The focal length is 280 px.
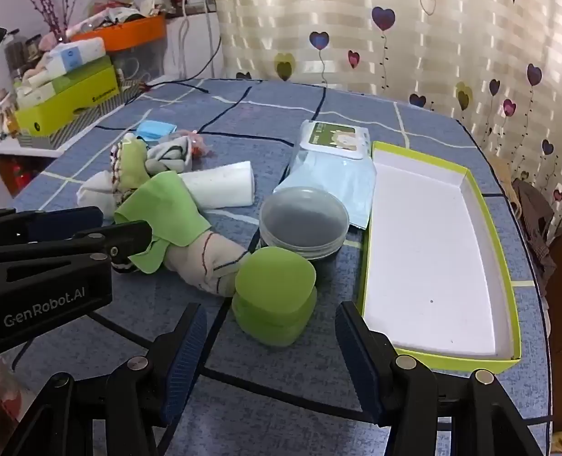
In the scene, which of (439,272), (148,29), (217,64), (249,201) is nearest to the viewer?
(439,272)

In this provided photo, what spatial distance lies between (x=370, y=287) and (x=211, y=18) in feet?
2.691

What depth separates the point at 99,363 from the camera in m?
0.172

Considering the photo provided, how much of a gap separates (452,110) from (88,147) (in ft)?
2.830

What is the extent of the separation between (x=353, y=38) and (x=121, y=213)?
0.650 m

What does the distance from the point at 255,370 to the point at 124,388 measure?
141 mm

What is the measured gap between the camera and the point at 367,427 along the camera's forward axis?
0.498 feet

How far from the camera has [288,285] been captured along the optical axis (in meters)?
0.171

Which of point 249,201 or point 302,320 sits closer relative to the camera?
point 302,320

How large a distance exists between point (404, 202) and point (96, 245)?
0.321m

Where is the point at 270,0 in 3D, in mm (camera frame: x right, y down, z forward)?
(-19, -549, 513)

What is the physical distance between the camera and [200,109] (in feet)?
1.630

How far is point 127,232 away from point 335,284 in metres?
0.174

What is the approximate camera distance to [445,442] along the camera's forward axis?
13.6cm

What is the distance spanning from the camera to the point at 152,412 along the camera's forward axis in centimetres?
5.7

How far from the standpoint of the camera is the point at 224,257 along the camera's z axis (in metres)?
0.205

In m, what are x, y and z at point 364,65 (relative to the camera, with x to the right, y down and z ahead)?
(0.218, -0.420, 0.617)

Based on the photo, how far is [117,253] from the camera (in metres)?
0.122

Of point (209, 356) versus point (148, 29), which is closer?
point (209, 356)

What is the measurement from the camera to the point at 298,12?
51.4 centimetres

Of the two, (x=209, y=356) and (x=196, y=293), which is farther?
(x=196, y=293)

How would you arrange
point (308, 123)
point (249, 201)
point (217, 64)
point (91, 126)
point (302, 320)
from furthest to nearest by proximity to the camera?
1. point (217, 64)
2. point (91, 126)
3. point (308, 123)
4. point (249, 201)
5. point (302, 320)

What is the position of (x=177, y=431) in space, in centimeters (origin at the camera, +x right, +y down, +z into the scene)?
(-7.0, 13.9, 14.6)
